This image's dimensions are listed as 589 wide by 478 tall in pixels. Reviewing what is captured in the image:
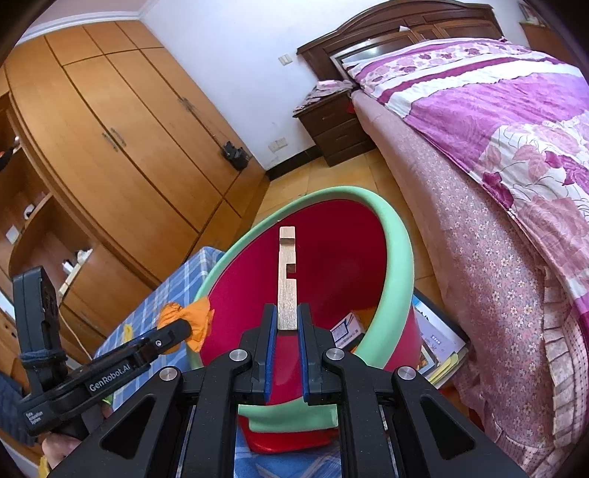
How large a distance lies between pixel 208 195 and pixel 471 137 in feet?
4.66

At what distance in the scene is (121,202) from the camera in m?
0.84

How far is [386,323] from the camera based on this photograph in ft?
0.38

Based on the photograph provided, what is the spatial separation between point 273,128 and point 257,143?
0.702 feet

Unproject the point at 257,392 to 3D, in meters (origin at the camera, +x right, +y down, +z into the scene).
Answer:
(-0.012, 0.049, 0.061)

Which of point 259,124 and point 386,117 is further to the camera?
point 259,124

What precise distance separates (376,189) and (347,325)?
3.472 feet

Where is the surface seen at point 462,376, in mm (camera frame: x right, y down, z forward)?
(294, 230, 261)

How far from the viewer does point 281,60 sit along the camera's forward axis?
1492mm

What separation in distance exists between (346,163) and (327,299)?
4.955 feet

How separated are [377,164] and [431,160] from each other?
1.09 m

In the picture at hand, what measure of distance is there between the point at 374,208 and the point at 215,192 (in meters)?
1.46

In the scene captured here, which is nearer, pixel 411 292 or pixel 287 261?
pixel 411 292

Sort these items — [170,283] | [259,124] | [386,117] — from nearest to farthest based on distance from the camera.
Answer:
[170,283] → [386,117] → [259,124]

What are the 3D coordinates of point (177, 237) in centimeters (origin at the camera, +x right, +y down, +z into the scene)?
(-61.2, -1.5, 109.9)

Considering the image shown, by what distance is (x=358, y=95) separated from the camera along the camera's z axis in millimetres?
1266

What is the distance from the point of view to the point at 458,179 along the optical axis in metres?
0.32

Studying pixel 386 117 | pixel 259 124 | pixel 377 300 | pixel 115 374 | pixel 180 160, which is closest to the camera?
pixel 115 374

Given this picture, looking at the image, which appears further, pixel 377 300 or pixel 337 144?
pixel 337 144

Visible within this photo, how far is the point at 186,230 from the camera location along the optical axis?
3.825 feet

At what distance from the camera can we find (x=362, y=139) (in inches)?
61.53

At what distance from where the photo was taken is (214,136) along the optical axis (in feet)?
5.38

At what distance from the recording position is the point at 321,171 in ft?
5.95
